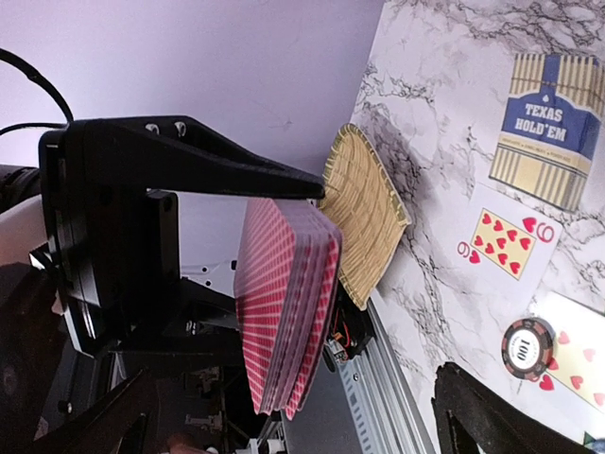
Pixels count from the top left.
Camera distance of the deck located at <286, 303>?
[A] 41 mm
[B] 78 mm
[B] 78 mm
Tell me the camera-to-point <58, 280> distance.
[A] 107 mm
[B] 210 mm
[A] 107 mm
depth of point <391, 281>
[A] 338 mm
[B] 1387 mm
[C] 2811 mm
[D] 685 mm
[A] 338 mm
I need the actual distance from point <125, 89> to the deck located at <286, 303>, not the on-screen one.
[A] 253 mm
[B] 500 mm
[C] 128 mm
[B] 500 mm
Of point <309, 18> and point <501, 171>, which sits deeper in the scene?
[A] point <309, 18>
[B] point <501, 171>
[A] point <309, 18>
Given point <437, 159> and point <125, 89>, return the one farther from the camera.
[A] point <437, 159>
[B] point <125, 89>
[B] point <125, 89>
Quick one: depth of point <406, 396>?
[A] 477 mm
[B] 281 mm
[B] 281 mm
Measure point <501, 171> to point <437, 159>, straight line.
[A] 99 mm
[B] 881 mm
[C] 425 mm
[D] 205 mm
[A] 99 mm
